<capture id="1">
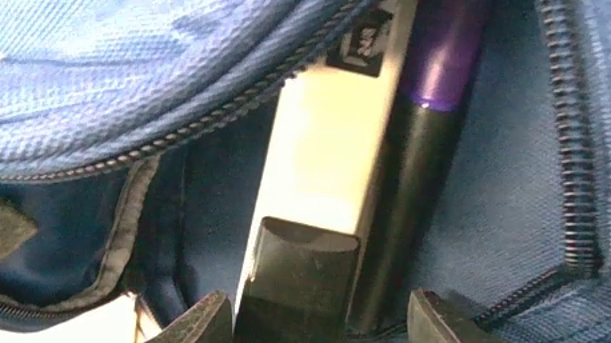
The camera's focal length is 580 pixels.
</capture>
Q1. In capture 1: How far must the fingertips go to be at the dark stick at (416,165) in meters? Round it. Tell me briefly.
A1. 0.05m away.

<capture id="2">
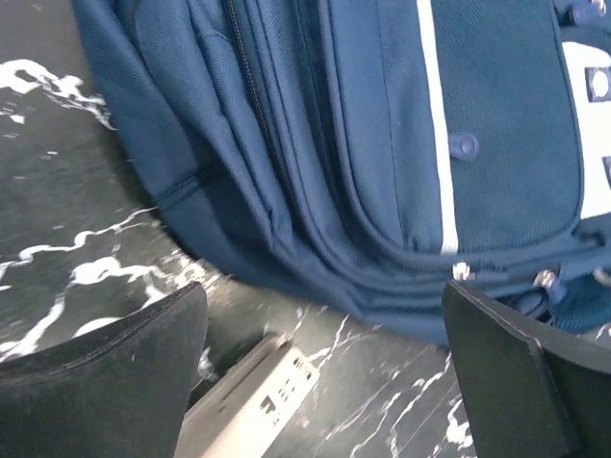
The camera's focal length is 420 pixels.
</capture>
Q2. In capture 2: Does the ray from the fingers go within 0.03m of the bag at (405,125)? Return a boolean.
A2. false

